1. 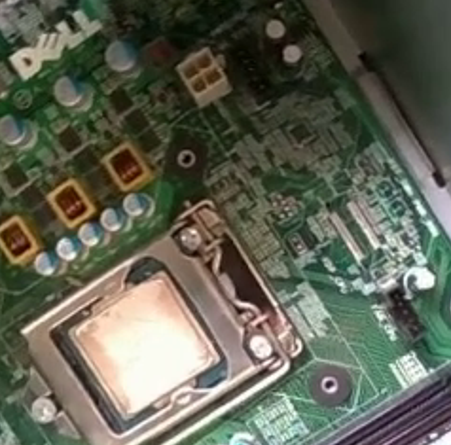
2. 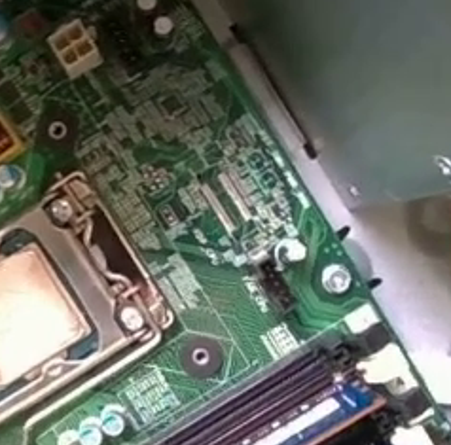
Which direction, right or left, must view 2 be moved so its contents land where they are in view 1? Right
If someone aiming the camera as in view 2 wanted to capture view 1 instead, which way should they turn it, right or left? Left
